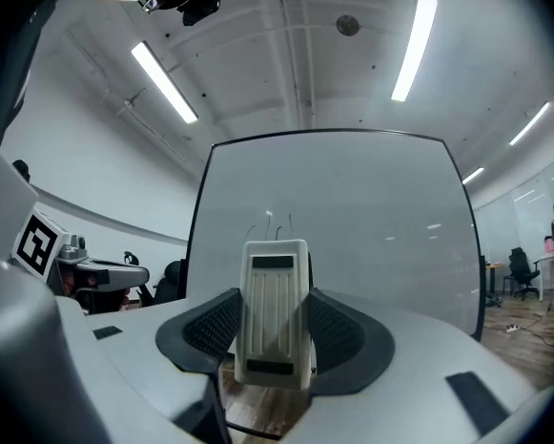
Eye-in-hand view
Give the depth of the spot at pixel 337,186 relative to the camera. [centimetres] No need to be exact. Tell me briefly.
Looks like 48 cm.
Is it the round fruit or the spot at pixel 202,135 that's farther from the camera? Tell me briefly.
There isn't a round fruit in this view.
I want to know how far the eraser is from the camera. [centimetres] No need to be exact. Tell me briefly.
The eraser sits about 9 cm away.
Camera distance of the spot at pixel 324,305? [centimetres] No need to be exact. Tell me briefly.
About 8 cm from the camera.
